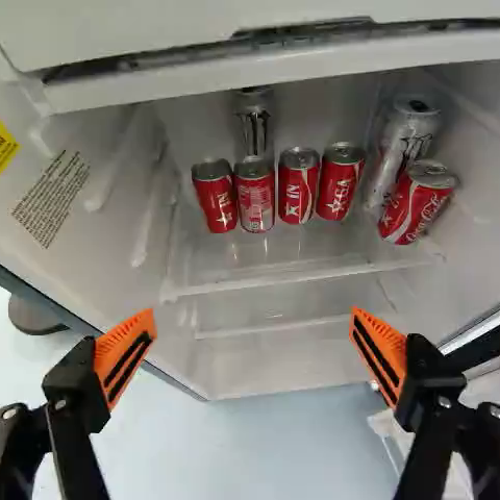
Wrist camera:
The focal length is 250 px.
(1) How long would the red soda cans at (298,184) be if I held it up to a ruler, in centimetres? Number only.
Solution: 11
